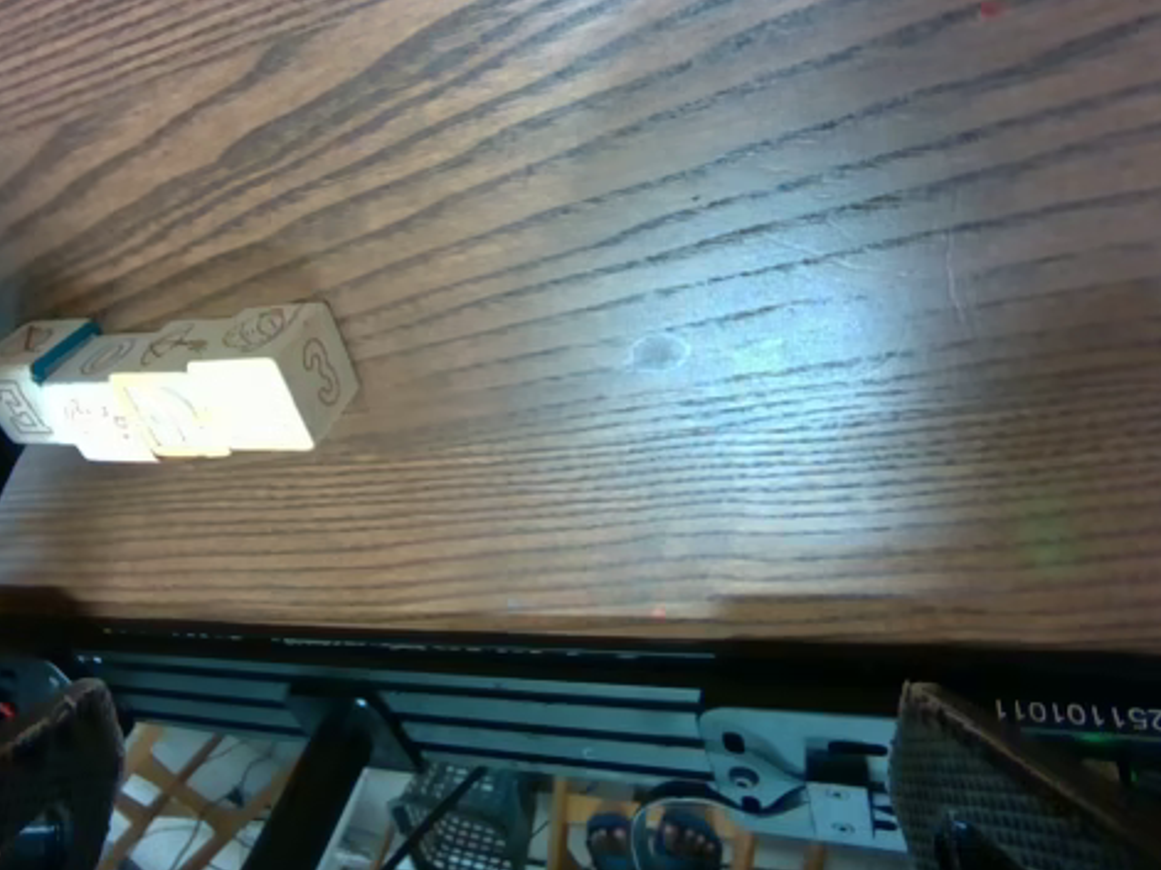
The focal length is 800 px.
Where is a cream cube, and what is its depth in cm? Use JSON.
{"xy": [6, 373], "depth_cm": 24.6}
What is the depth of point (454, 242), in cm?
19.8
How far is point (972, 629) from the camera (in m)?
0.222
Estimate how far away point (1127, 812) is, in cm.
6.3
